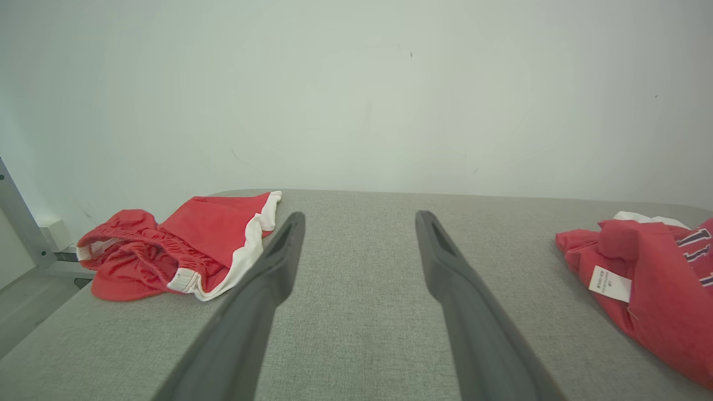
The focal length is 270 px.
Can you tell how far the point at (98, 207) is from the camera? -> 0.693 m
Distance, the point at (235, 267) to the point at (383, 368)? -> 0.168 m
How far does the camera sit from the point at (235, 267)? -> 0.265 m
Which is closer to where the photo was taken from, the point at (653, 338) or the point at (430, 90)? -> the point at (653, 338)
Estimate the camera's range to the point at (383, 368). -> 0.207 m
Please determine how far apart the point at (470, 41) and the point at (326, 136) are. -> 0.357 m
Looking at this photo, what's the depth of the point at (326, 136)? -> 0.618 m
